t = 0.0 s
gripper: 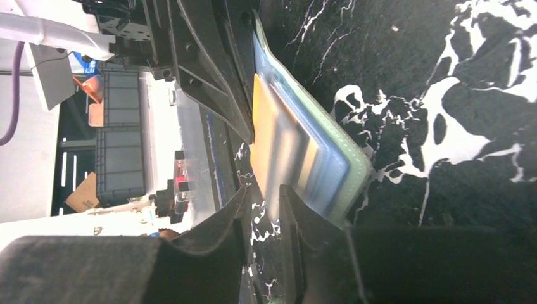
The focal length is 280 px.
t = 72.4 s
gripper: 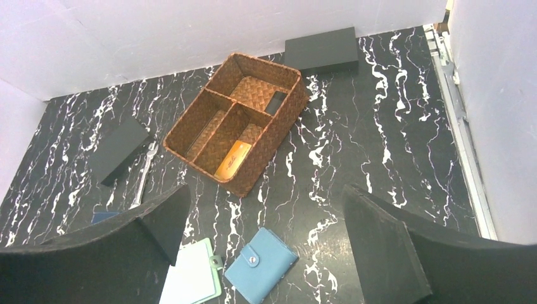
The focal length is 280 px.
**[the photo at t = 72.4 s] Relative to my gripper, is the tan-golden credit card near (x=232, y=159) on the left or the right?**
Left, no doubt.

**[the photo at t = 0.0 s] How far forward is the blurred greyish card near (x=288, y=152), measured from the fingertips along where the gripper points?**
Approximately 1.2 centimetres.

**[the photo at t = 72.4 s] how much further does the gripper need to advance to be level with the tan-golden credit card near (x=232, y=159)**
27.7 centimetres along the approach axis.

